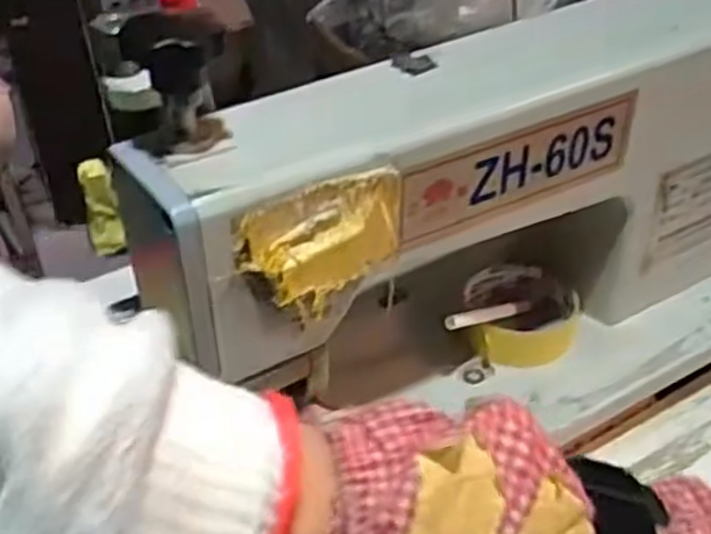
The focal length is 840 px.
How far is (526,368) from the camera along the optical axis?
1.861ft

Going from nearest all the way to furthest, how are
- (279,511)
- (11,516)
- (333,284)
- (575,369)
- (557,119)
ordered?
(11,516)
(279,511)
(333,284)
(557,119)
(575,369)

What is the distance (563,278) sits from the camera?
0.62m

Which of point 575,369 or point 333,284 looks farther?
point 575,369

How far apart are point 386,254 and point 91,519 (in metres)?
0.29

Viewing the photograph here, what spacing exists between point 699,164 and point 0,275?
49.5 centimetres

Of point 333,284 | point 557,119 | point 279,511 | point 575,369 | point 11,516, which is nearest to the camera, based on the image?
point 11,516

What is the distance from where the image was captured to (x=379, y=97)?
0.46 metres

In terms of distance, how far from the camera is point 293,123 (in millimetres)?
435

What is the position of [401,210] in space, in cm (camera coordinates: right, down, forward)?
(2.3, -2.8, 44.2)

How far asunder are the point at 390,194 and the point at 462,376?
194 mm

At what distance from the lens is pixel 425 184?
0.45m

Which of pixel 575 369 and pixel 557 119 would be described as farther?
pixel 575 369

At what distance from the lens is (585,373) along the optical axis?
573 millimetres

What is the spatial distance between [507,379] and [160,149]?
11.17 inches

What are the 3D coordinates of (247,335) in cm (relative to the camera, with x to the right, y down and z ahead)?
(-5.6, 3.6, 42.9)

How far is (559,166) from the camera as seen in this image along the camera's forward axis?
502 millimetres

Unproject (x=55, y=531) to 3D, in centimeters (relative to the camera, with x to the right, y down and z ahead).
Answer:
(-6.2, 5.5, 16.7)

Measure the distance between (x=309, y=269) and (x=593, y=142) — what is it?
0.20 m

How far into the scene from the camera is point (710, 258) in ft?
2.15

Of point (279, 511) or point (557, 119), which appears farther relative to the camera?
point (557, 119)

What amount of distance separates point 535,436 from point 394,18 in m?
1.29

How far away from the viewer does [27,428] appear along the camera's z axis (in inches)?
6.51
